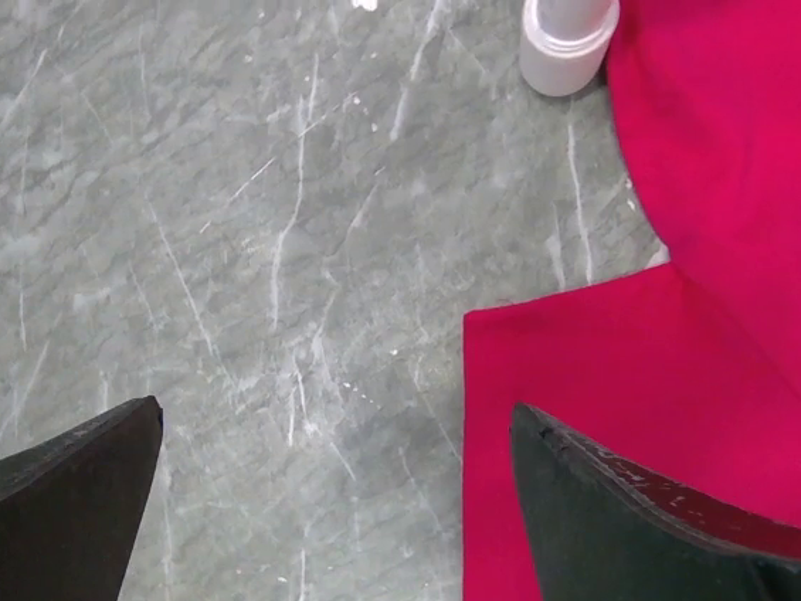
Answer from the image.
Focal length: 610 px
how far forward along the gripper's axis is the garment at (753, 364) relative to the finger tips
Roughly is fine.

Approximately 3 inches.

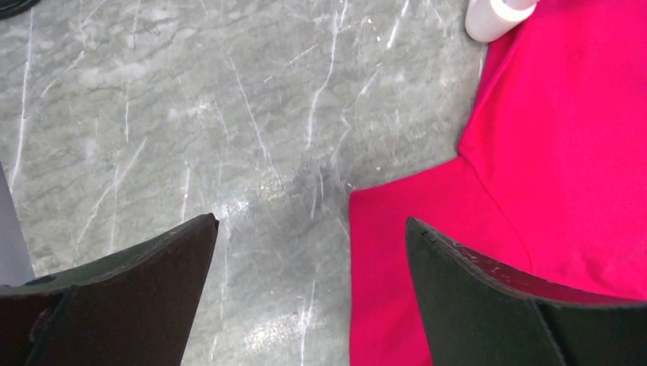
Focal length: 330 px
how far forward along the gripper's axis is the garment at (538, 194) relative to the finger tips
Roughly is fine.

Approximately 3 inches.

